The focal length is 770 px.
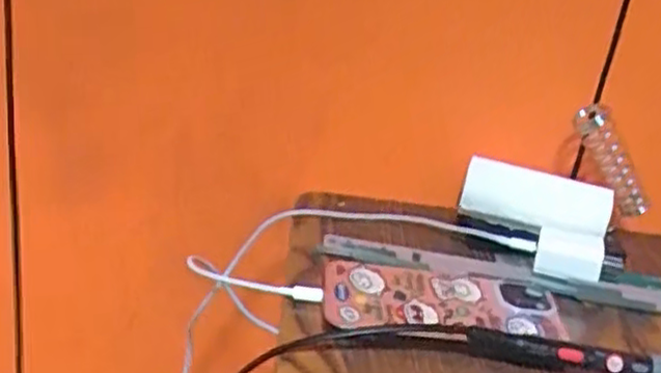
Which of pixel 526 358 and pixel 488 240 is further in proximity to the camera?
pixel 488 240

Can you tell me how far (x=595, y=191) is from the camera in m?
0.503

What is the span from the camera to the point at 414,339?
1.373 feet

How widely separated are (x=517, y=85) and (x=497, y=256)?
0.483 ft

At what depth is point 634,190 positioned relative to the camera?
523mm

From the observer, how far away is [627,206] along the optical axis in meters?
0.526

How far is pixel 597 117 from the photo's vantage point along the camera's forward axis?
0.506 m

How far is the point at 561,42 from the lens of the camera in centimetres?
55.3

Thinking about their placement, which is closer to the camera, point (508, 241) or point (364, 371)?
point (364, 371)

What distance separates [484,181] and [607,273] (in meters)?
0.100

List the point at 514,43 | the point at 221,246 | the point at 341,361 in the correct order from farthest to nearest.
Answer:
the point at 221,246, the point at 514,43, the point at 341,361

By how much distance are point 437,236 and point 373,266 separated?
2.70 inches

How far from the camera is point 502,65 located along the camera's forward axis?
1.848 ft

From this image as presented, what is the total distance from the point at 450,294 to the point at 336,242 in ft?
0.278

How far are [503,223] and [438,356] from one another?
0.129 meters

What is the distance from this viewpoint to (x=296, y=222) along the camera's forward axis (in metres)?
0.514

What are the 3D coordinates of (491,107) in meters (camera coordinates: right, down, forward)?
(0.126, -0.062, 0.598)

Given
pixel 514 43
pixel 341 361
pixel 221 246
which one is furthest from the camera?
pixel 221 246

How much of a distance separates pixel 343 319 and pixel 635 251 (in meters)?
0.267

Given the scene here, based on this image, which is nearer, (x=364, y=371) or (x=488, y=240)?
(x=364, y=371)

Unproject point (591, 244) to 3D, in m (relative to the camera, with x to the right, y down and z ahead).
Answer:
(0.165, 0.037, 0.481)

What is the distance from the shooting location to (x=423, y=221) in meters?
0.531

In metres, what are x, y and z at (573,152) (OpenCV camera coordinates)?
(0.175, -0.025, 0.550)
